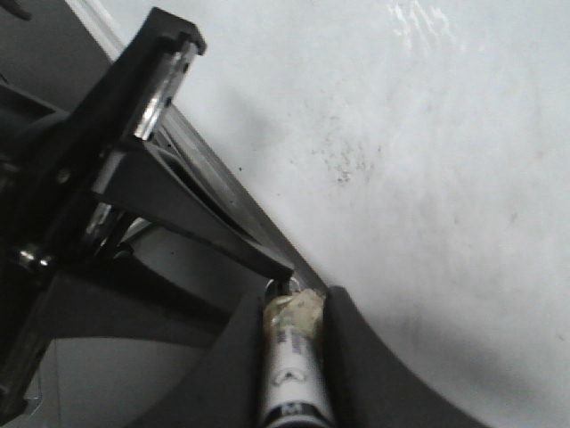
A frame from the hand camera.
Distance from camera to the marker at pixel column 293, row 374: does it exceed 4 in? Answer in JSON.
Answer:
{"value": false}
How distant is point column 256, row 219 from the marker at pixel column 293, row 374? (in inches) Round it. Answer in JSON.
Answer:
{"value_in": 8}
Please tell me the depth of point column 77, row 122 as seen from the camera. (in inches) Round it. Answer in JSON.
Answer:
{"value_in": 6}
Determine whether point column 256, row 219 is positioned at a distance of less than 23 in from the camera. Answer in JSON.
Answer:
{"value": true}
Would point column 18, row 343 be farther from the viewpoint than point column 245, row 69? Answer in JSON.
Answer:
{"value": false}
Can you tell me which is farther away, point column 481, row 288 or point column 142, row 120? Answer in JSON.
Answer:
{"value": "point column 481, row 288"}
Depth reading at point column 90, row 207? (in inches) Round it. Answer in JSON.
Answer:
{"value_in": 6}
